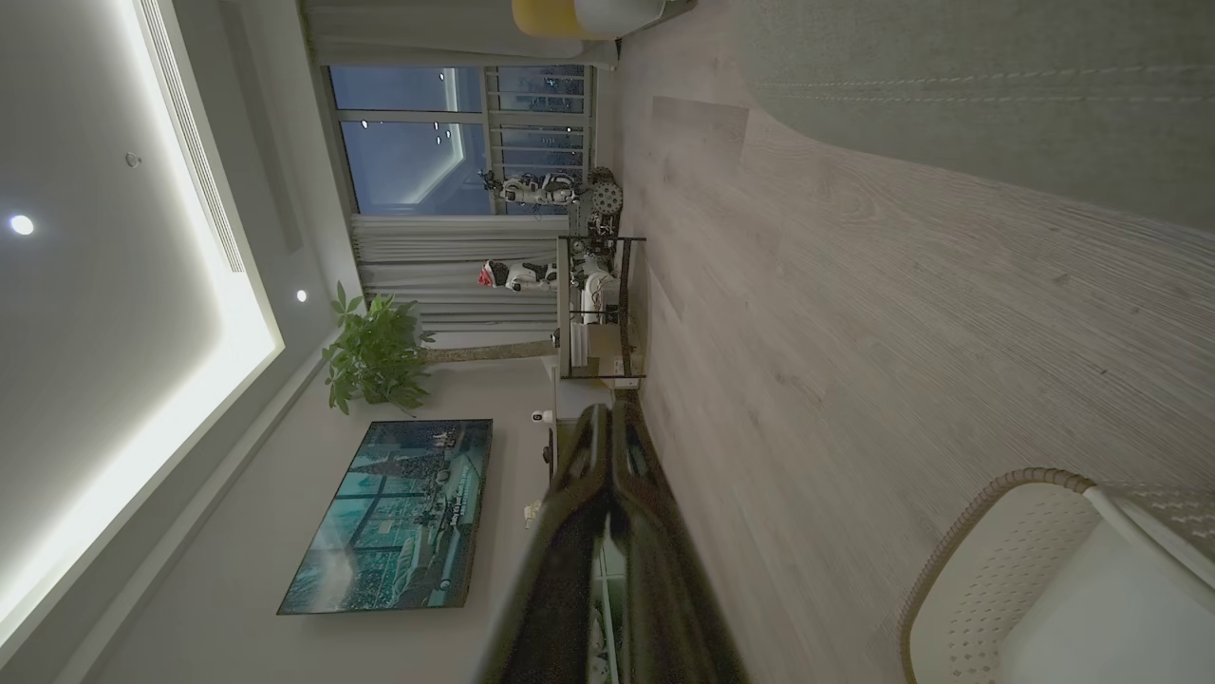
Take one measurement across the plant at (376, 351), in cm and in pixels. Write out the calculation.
True span ≈ 76.2 cm
Edges: (370, 403), (384, 295)
Span in pixels = √((384 − 370)² + (403 − 295)²) = 109 px
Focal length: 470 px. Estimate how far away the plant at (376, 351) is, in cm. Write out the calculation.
Depth = focal length × true span ÷ span in pixels = 470 × 76.2 ÷ 109 = 328.6 cm
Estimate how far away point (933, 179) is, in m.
0.559
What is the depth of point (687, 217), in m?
1.608
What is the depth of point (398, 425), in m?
2.920
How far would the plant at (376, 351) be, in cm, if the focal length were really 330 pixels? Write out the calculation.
Depth = focal length × true span ÷ span in pixels = 330 × 76.2 ÷ 109 = 230.7 cm
